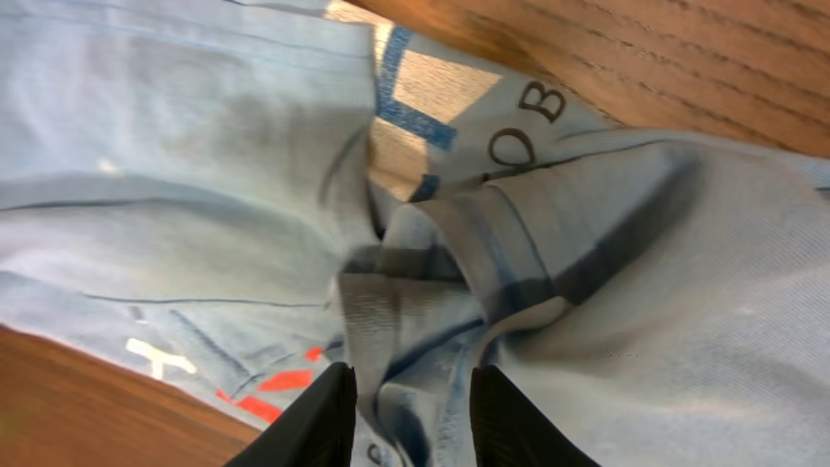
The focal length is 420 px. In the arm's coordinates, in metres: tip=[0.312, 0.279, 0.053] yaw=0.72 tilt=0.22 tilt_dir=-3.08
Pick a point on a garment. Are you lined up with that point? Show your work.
Garment: at (200, 261)
Spot straight below the gripper: (426, 330)
Offset right in the picture ≈ -0.080 m
Offset up in the picture ≈ 0.010 m
Picture right, in the arm's axes = (cos(yaw), sin(yaw)) = (cos(0.72), sin(0.72)) = (0.752, 0.659)
Picture up, in the arm's axes = (-sin(yaw), cos(yaw)) = (-0.659, 0.752)
Move = offset right * picture right + offset up * picture up = -0.080 * (0.752, 0.659) + 0.010 * (-0.659, 0.752) = (-0.067, -0.045) m
New position = tip + move = (0.312, 0.279) + (-0.067, -0.045) = (0.245, 0.234) m
Distance to move = sqrt((-0.067)^2 + (-0.045)^2) = 0.081 m
Lined up (within 0.02 m)? 0.081 >= 0.02, so no
